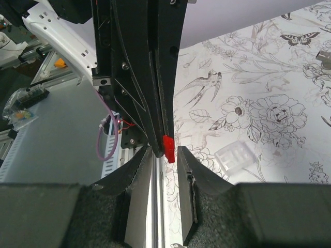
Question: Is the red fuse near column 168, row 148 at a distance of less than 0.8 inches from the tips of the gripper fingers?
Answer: yes

